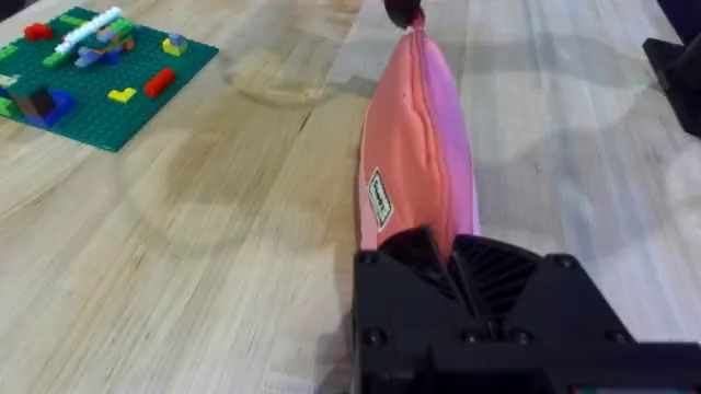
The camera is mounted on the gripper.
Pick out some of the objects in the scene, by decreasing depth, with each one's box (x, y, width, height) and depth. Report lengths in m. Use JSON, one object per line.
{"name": "red lego brick", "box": [24, 23, 30, 19], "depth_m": 0.365}
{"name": "green lego brick", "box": [108, 18, 26, 16], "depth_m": 0.362}
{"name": "blue lego brick", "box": [100, 50, 20, 13], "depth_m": 0.359}
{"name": "red lego brick", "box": [145, 68, 30, 29], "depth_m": 0.350}
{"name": "blue lego brick", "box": [96, 30, 19, 14], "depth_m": 0.346}
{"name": "green lego brick", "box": [43, 53, 29, 15], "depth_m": 0.341}
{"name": "white lego piece", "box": [55, 7, 68, 47], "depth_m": 0.340}
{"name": "yellow lego brick", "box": [107, 88, 30, 16], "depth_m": 0.336}
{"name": "green lego baseplate", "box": [0, 8, 218, 144], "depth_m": 0.319}
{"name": "blue lego brick", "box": [24, 90, 52, 38], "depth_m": 0.314}
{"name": "dark brown lego brick", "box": [10, 88, 46, 29], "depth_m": 0.295}

